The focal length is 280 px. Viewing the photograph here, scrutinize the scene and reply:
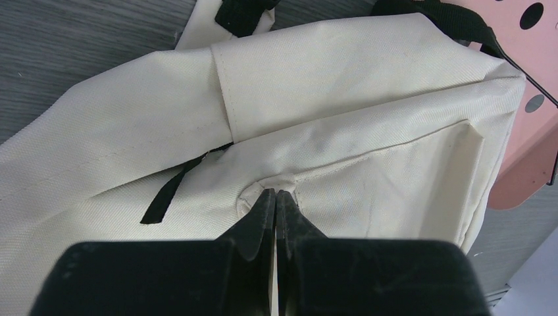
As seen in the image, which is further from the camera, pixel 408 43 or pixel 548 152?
pixel 548 152

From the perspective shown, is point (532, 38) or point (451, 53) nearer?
point (451, 53)

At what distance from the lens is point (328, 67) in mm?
163

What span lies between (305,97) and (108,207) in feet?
0.408

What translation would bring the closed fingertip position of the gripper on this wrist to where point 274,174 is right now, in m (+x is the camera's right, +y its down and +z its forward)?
(0.001, -0.010, 0.012)

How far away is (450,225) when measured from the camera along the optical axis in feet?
0.692

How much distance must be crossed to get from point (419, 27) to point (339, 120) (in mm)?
74

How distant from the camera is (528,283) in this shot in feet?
2.380

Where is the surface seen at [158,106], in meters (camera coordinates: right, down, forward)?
(-0.062, -0.027, 0.146)

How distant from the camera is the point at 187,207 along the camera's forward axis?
15.8 cm

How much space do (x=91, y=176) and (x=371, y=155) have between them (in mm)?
158

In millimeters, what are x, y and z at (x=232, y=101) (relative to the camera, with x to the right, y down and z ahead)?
(-25, -31, 154)

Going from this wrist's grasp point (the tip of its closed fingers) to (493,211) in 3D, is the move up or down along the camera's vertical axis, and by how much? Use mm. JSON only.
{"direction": "down", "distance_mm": 71}

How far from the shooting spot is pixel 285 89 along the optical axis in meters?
0.160

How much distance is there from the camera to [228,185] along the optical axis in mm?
157

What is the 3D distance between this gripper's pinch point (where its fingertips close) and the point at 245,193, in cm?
1.9

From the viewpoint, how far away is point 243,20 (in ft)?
0.576

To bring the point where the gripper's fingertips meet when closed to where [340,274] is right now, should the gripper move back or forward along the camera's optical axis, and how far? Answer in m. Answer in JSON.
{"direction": "back", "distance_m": 0.119}

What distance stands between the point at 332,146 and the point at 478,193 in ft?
0.432

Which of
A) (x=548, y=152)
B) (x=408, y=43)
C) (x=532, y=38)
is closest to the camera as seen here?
(x=408, y=43)

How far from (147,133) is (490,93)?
214mm

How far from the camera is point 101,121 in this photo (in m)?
0.138

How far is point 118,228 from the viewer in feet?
0.515

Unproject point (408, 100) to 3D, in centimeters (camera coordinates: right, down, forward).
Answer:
(8.1, -3.7, 17.8)

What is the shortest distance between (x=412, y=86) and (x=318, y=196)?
0.300 ft

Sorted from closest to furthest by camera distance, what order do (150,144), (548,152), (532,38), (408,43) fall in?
1. (150,144)
2. (408,43)
3. (532,38)
4. (548,152)

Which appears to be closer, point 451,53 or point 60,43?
point 60,43
